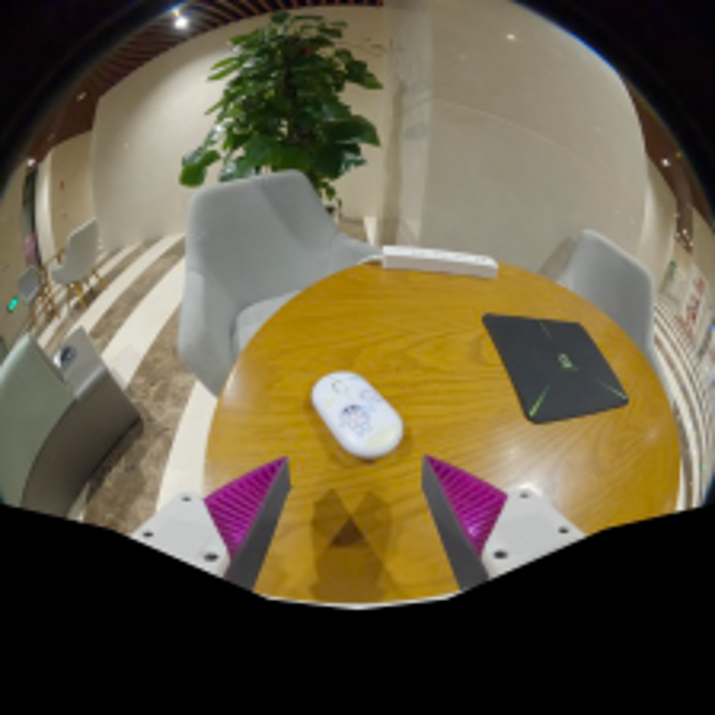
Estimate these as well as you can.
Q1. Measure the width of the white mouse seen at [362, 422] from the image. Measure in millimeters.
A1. 56 millimeters

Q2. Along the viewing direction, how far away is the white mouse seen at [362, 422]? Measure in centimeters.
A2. 23.6 centimeters

